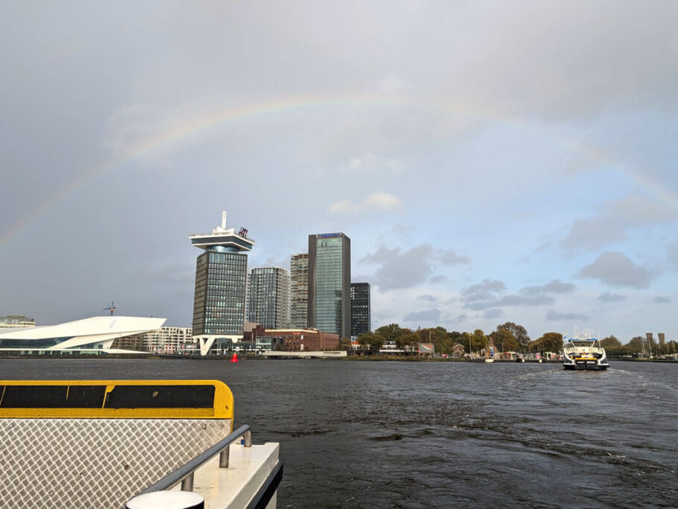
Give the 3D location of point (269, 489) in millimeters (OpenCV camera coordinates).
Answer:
(-598, 2019, 3800)

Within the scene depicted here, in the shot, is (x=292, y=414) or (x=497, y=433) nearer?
(x=497, y=433)

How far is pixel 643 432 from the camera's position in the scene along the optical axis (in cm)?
1825

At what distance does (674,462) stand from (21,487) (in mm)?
16132

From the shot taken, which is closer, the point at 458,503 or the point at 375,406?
the point at 458,503

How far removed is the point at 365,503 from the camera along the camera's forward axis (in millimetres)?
9536

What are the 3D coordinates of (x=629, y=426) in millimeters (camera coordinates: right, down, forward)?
(12968, 7699, 20003)

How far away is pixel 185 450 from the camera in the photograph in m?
4.17

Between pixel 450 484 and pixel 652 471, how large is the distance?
5813mm

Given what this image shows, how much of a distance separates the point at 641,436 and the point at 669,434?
1.58 meters

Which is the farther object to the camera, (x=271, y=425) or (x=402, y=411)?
(x=402, y=411)

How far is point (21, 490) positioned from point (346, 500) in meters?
7.10

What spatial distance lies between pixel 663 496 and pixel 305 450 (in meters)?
9.56

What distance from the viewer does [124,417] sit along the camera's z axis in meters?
4.30

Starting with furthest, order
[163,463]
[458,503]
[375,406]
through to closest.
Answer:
1. [375,406]
2. [458,503]
3. [163,463]

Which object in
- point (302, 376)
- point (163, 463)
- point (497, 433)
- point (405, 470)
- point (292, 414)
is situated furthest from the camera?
point (302, 376)

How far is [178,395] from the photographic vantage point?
433 centimetres

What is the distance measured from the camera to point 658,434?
17.9m

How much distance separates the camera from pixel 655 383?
5463 centimetres

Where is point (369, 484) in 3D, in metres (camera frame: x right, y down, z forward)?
(0.75, 5.66, 10.88)

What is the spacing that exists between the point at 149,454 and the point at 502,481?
983 cm

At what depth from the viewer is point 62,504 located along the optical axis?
419 centimetres

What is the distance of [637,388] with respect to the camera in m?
45.6
